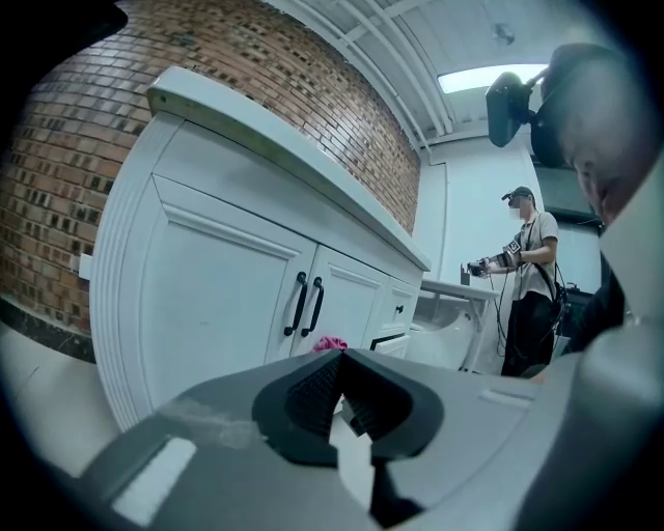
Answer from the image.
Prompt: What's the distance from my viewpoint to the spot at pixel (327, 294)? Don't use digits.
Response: Three hundred thirty-four millimetres

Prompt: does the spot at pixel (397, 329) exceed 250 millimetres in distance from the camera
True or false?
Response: True

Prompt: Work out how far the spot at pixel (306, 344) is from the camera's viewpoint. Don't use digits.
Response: Three hundred eight millimetres

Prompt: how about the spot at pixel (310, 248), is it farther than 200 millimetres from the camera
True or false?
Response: True

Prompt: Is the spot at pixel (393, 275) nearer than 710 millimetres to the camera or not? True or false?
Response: True

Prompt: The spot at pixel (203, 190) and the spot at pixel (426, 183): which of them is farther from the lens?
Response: The spot at pixel (426, 183)

